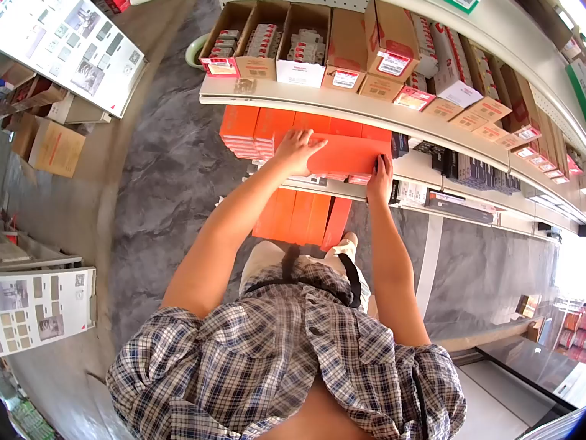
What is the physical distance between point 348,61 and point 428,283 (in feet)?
5.217

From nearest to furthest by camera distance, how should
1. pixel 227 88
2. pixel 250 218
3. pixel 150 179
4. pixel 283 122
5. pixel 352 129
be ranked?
pixel 250 218 → pixel 227 88 → pixel 283 122 → pixel 352 129 → pixel 150 179

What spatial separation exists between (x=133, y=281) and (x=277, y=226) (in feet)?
3.759

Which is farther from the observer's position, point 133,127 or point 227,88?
point 133,127

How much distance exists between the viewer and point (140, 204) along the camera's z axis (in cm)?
142.8

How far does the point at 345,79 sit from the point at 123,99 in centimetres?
199.0

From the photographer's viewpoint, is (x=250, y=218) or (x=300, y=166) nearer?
(x=250, y=218)

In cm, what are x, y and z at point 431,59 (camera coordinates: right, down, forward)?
(29.2, -32.8, 33.9)

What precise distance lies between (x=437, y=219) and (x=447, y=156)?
79.0cm

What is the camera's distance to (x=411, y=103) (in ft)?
1.457

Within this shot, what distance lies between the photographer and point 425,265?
145.9cm

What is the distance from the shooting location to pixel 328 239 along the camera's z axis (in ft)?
4.597

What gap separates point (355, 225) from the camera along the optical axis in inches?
57.01

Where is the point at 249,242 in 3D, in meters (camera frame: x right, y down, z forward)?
(-0.260, 0.140, 1.402)

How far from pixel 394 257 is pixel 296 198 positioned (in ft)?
3.190

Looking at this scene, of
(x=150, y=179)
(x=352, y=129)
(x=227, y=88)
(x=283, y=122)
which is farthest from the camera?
(x=150, y=179)

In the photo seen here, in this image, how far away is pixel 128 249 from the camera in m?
1.390

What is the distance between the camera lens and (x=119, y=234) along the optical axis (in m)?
1.410

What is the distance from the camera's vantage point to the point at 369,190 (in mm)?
579

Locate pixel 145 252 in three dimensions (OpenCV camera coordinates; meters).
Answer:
(-1.007, 0.231, 1.378)

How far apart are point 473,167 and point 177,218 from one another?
5.462ft

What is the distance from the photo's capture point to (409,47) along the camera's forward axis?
0.305 m
